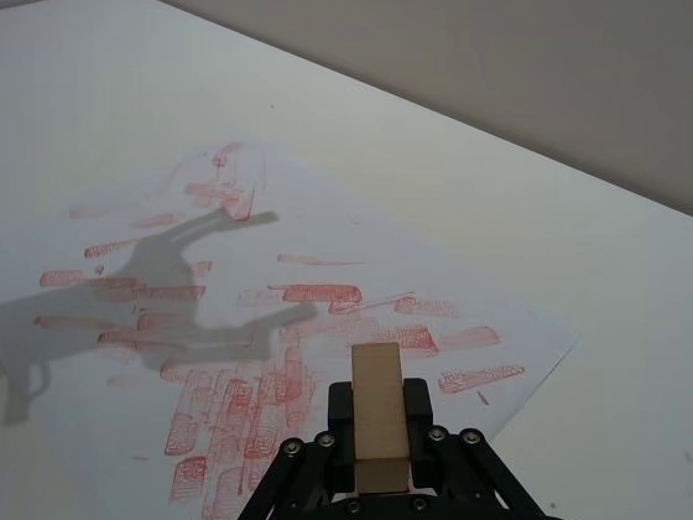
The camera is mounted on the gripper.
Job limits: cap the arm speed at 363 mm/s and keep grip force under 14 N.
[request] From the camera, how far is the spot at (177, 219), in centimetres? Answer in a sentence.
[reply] It's 30.7 centimeters away.
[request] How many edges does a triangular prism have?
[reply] Nine
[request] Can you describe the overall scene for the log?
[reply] A black gripper holds a tan block above a white sheet lying on a white surface. The sheet is covered in scattered reddish streaks and smudges, and a gripper-shaped shadow falls across its left side. A plain grey-beige area fills the upper right.
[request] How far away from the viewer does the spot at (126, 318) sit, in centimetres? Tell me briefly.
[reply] Around 25.2 centimeters.
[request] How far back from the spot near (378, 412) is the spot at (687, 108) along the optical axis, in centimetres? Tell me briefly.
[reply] Just about 11.9 centimeters.
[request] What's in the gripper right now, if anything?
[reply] A tan, wooden-looking rectangular block
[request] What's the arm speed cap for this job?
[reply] 363 mm/s
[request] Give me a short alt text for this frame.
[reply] Robot gripper over red-marked white paper
